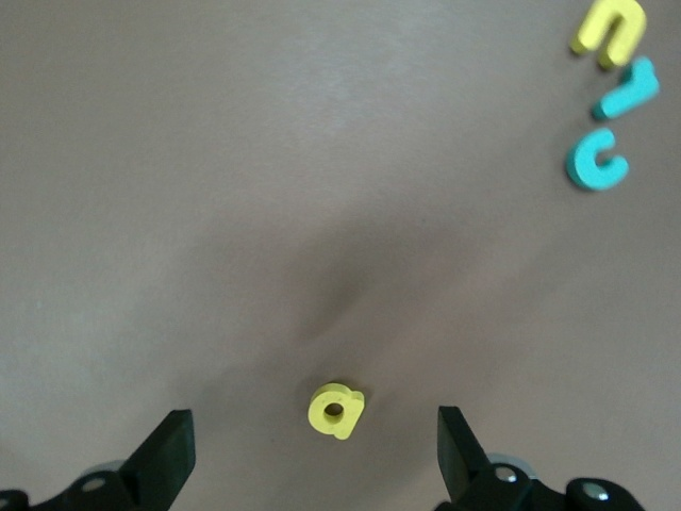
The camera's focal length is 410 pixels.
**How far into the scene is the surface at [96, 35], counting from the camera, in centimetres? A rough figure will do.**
Around 17 cm.

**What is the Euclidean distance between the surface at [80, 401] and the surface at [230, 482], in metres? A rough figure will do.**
Around 0.09 m.

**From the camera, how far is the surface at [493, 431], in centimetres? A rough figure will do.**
Around 22 cm.

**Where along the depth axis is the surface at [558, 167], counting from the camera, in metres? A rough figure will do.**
Around 0.19 m.

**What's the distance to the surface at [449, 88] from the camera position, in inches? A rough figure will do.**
Around 7 in.

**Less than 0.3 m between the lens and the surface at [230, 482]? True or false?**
True.

